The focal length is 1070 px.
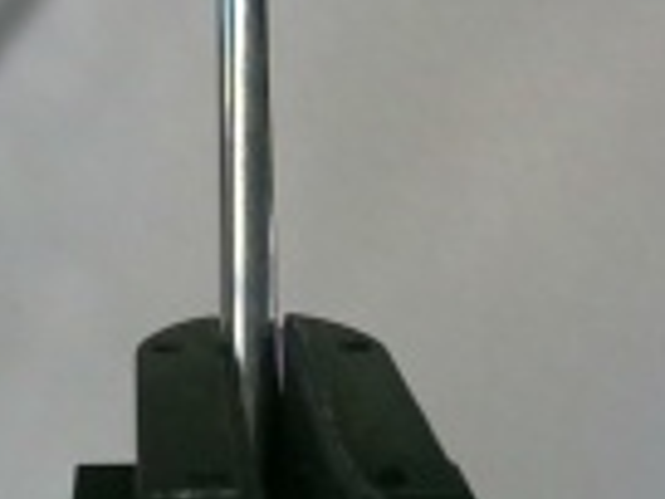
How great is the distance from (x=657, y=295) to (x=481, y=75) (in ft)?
0.183

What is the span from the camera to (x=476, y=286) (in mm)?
212

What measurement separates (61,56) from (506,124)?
0.294 ft

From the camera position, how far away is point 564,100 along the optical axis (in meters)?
0.228

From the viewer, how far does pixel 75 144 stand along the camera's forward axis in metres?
0.200

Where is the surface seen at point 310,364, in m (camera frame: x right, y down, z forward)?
(-0.002, 0.009, 0.087)

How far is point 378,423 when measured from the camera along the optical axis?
0.081 meters

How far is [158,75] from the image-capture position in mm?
208

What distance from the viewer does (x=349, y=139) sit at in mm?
214

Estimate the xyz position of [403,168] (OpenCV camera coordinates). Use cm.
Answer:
(1.3, -1.5, 21.5)

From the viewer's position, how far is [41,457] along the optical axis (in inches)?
7.17

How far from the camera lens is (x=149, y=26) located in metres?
0.210

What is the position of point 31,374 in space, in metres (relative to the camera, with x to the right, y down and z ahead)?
(-0.055, 0.022, 0.186)

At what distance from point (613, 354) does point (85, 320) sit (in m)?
0.102

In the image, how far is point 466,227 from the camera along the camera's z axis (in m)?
0.215
